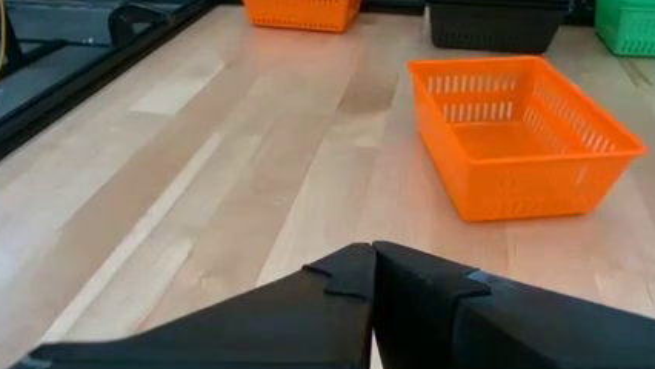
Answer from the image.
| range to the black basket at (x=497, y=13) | 555 mm |
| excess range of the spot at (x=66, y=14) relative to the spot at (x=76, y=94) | 2880 mm |
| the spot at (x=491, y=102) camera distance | 437 mm |
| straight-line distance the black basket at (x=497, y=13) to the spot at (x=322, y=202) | 349 mm |
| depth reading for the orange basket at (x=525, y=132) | 428 mm |
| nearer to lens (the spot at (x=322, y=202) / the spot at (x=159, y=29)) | the spot at (x=322, y=202) |
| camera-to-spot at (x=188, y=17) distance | 686 mm |
